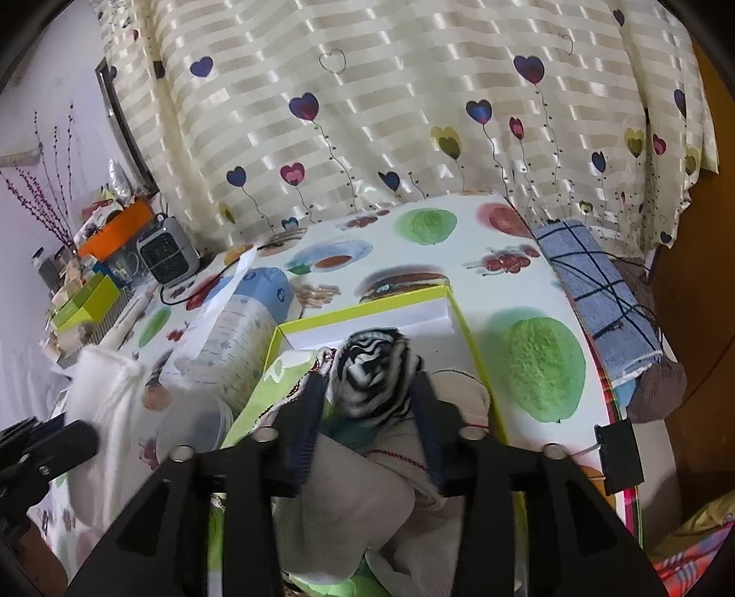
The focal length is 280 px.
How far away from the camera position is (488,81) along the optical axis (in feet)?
1.18

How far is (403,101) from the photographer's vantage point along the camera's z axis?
1.416 feet

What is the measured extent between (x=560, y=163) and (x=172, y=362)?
725mm

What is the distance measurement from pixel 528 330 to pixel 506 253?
107 mm

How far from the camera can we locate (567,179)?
47.3 cm

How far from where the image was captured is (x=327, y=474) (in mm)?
88

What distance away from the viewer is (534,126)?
1.379 feet

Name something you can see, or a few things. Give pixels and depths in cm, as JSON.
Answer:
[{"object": "black-and-white striped sock", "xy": [374, 373], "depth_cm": 11.4}, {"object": "blue checked cloth", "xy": [593, 280], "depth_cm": 41.0}, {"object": "grey-white sock", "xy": [404, 474], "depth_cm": 10.3}, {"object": "yellow-green box", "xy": [454, 303], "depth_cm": 20.3}]

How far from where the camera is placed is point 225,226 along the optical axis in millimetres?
618

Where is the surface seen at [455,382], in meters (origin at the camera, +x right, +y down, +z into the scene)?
(0.047, 0.045, 0.143)

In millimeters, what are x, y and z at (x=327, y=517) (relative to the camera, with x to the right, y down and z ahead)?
(-14, 78, 79)

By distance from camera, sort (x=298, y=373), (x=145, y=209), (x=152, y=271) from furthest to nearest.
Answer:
(x=145, y=209)
(x=152, y=271)
(x=298, y=373)

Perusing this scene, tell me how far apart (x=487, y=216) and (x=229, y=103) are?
0.53m

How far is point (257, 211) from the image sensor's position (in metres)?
0.57

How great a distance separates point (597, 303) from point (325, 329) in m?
0.47

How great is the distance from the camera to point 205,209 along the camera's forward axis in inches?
22.60

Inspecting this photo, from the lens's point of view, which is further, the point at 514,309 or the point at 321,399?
the point at 514,309

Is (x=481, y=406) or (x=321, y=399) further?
(x=481, y=406)
